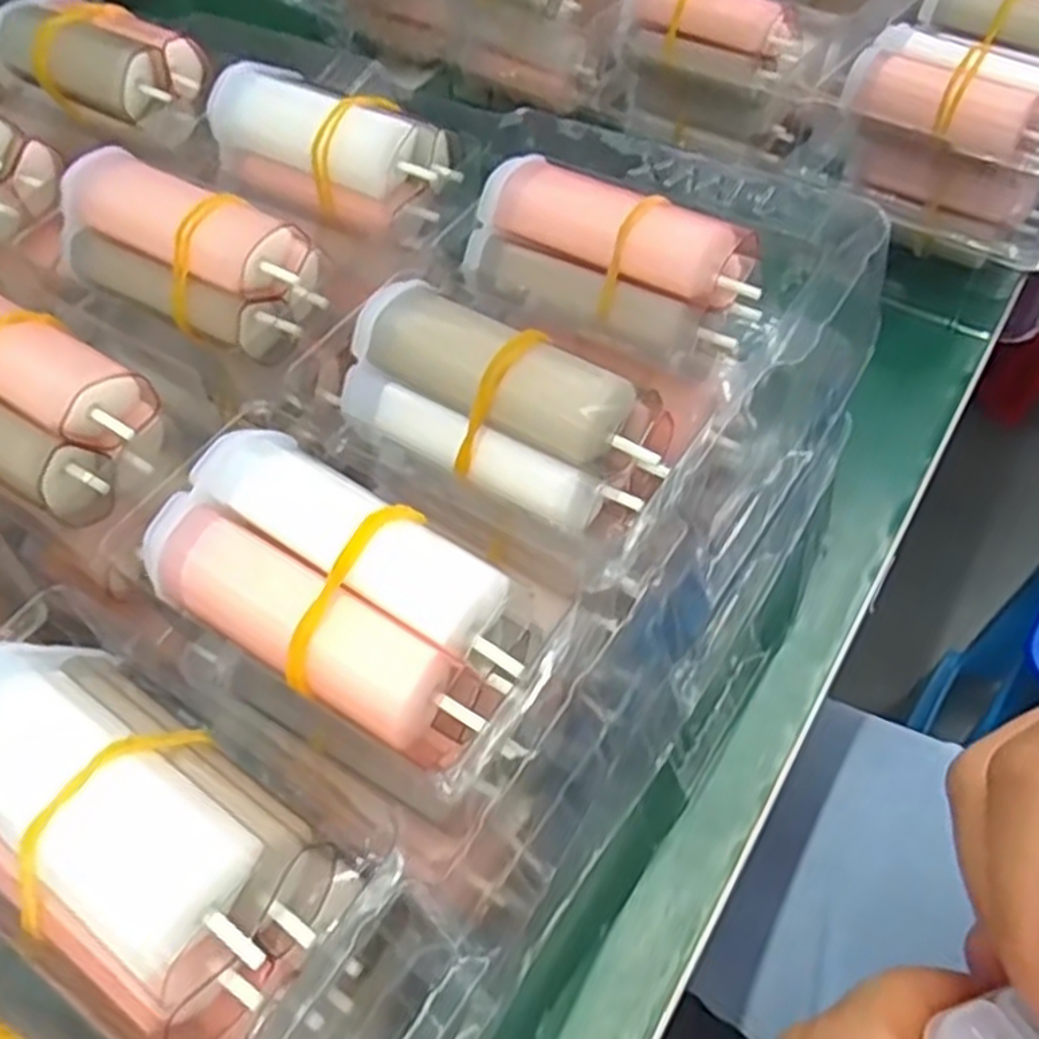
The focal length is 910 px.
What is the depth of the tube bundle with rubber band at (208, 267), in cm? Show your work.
Endpoints: (60, 182), (324, 307)
True size ≈ 7.2 cm
Apparent size = √((324 - 60)² + (307 - 182)²) = 292 px
Depth = focal length × true size / apparent size = 910 × 7.2 / 292 = 22.4 cm
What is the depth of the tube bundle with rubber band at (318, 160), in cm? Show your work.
Endpoints: (210, 92), (461, 179)
True size ≈ 7.2 cm
Apparent size = √((461 - 210)² + (179 - 92)²) = 266 px
Depth = focal length × true size / apparent size = 910 × 7.2 / 266 = 24.6 cm
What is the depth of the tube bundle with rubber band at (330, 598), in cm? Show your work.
Endpoints: (172, 496), (495, 713)
True size ≈ 6.9 cm
Apparent size = √((495 - 172)² + (713 - 496)²) = 389 px
Depth = focal length × true size / apparent size = 910 × 6.9 / 389 = 16.1 cm
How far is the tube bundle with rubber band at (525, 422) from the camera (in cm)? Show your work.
Endpoints: (355, 320), (664, 476)
True size ≈ 7.2 cm
Apparent size = √((664 - 355)² + (476 - 320)²) = 346 px
Depth = focal length × true size / apparent size = 910 × 7.2 / 346 = 18.9 cm
